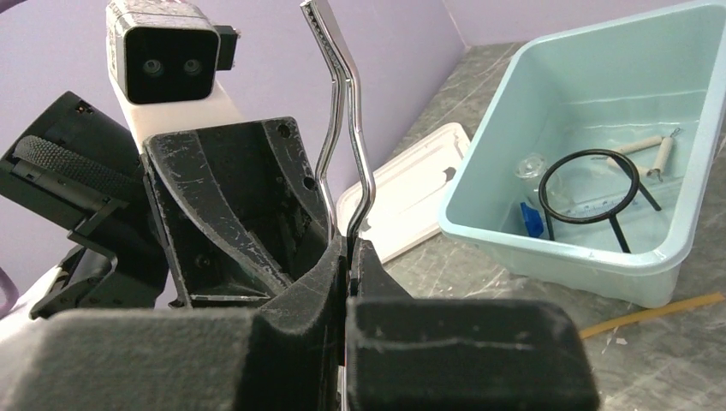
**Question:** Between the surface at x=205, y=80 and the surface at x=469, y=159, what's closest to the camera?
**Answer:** The surface at x=205, y=80, by the look of it.

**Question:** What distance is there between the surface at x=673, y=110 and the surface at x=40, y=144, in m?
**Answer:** That's roughly 0.594 metres.

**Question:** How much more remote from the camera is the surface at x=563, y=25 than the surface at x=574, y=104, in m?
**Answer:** About 0.144 metres.

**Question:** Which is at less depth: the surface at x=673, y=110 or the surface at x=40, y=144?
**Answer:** The surface at x=40, y=144 is closest.

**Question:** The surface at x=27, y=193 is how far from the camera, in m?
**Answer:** Estimated at 0.213 metres.

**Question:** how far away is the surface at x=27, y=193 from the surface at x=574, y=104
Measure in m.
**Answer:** Straight line: 0.577 metres.

